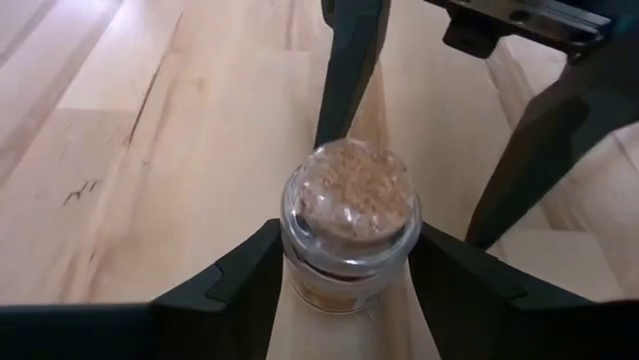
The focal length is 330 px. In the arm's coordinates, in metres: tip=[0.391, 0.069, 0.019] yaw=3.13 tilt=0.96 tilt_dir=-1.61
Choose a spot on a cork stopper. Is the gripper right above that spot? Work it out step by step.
Cork stopper: at (347, 216)
Spot straight below the gripper: (348, 236)
Gap right in the picture ≈ -0.005 m
Gap up in the picture ≈ -0.009 m (as if seen from straight overhead; perspective puts the point's pixel above the landing spot)
Picture right, in the arm's axes = (cos(yaw), sin(yaw)) = (cos(3.13), sin(3.13)) = (-1.000, 0.012)
Picture up, in the arm's axes = (-sin(yaw), cos(yaw)) = (-0.012, -1.000)
Move = gap right × picture right + gap up × picture up = -0.005 × (-1.000, 0.012) + (-0.009) × (-0.012, -1.000) = (0.005, 0.009) m
Target = tip + move = (0.391, 0.069) + (0.005, 0.009) = (0.396, 0.078) m
Length of the move = √(0.005² + 0.009²) = 0.010 m
Lined up (within 0.02 m)? 0.010 < 0.02, so yes
